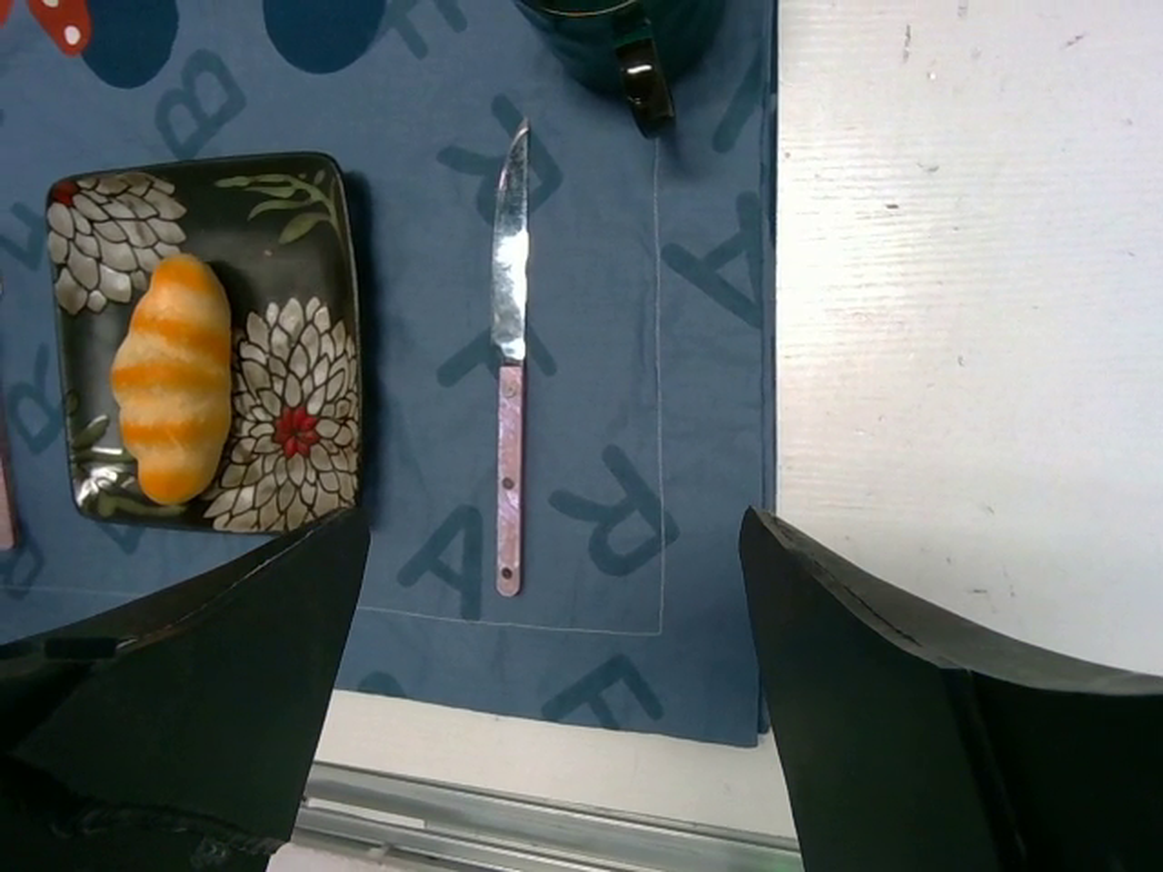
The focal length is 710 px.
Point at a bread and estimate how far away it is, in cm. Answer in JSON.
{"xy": [171, 364], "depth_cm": 36.1}
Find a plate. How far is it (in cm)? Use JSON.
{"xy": [264, 218], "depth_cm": 37.1}
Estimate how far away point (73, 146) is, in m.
0.411
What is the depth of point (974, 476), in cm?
30.8
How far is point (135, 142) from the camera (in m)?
0.400
